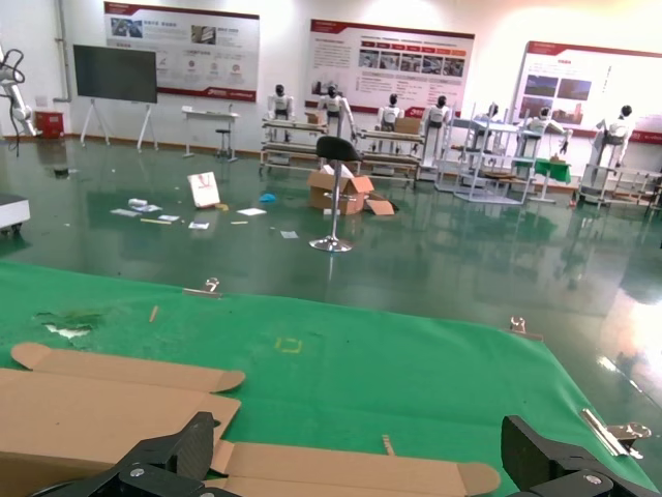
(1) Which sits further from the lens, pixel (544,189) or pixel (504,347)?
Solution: From the camera's viewpoint, the farther of pixel (504,347) and pixel (544,189) is pixel (544,189).
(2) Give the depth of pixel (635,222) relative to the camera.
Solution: From the viewpoint of this photo, pixel (635,222) is 4.51m away.
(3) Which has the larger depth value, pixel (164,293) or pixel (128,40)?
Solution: Comparing pixel (164,293) with pixel (128,40), the object at greater depth is pixel (128,40).
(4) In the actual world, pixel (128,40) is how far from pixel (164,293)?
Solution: A string stretched from pixel (128,40) to pixel (164,293) would measure 5.53m.
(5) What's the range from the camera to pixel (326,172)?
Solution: The range from the camera to pixel (326,172) is 4.40m.
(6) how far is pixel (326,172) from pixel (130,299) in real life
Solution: The vector from pixel (130,299) to pixel (326,172) has a length of 3.81m.
